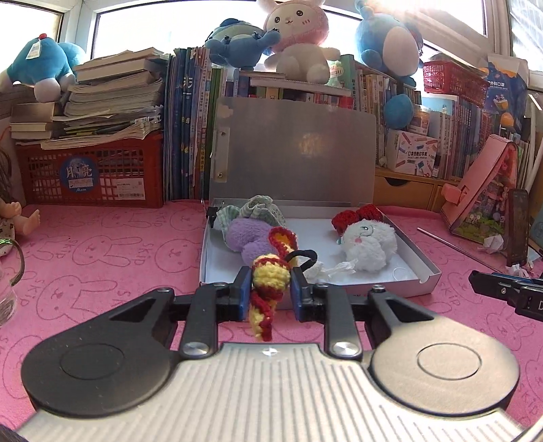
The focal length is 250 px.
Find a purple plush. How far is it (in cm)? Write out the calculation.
Position in the image: (246, 237)
Edges: (230, 248), (272, 227)
Apparent span = sqrt((272 - 230)^2 + (248 - 227)^2) = 47 px
Actual span ≈ 5.9 cm
Depth = focal length * actual span / apparent span = 250 * 5.9 / 47 = 31.4 cm
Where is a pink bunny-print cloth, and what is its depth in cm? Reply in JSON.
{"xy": [91, 260], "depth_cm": 27.6}
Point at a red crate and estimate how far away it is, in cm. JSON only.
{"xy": [444, 77], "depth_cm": 48.3}
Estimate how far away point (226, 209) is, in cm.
35.8
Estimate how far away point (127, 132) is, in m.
0.31
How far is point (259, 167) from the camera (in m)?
0.45
